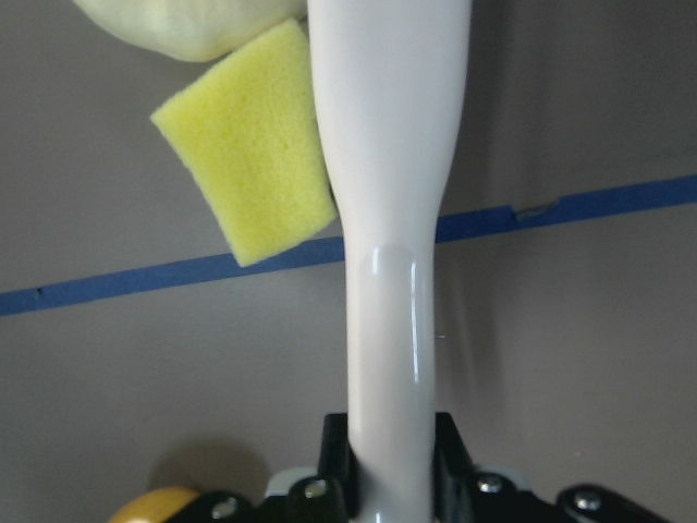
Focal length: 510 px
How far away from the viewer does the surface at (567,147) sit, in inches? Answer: 7.0in
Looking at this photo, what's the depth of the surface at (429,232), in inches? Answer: 5.4in
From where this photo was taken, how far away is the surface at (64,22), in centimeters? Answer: 18.0cm
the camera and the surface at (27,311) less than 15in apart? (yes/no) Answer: yes
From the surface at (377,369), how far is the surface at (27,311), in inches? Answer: 6.5in
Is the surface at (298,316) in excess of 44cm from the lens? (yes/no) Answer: no
